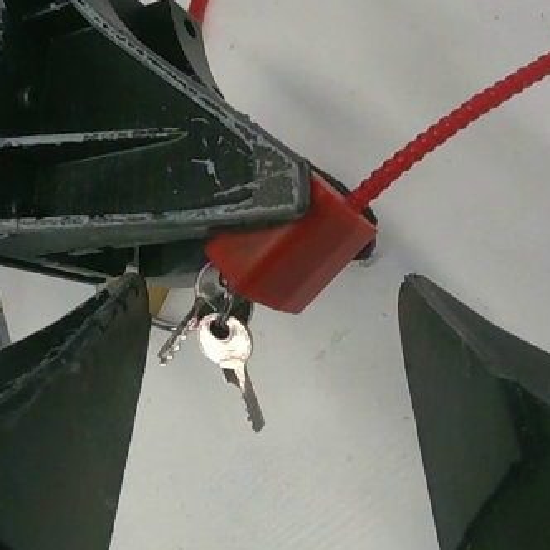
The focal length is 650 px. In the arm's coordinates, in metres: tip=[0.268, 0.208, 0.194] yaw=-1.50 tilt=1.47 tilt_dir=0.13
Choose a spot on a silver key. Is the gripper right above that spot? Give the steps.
Silver key: pixel (224, 340)
Where the gripper would land: (274, 288)
Offset right in the picture ≈ -0.019 m
Offset up in the picture ≈ -0.007 m
Picture right, in the arm's axes = (cos(yaw), sin(yaw)) = (cos(-1.50), sin(-1.50)) = (0.071, -0.997)
Picture up, in the arm's axes = (-sin(yaw), cos(yaw)) = (0.997, 0.071)
Move = offset right × picture right + offset up × picture up = -0.019 × (0.071, -0.997) + (-0.007) × (0.997, 0.071) = (-0.008, 0.018) m
Goal = tip + move = (0.268, 0.208) + (-0.008, 0.018) = (0.260, 0.226) m
Distance to move = √((-0.008)² + 0.018²) = 0.01970 m
Lined up (within 0.02 m)? 0.01970 < 0.02, so yes
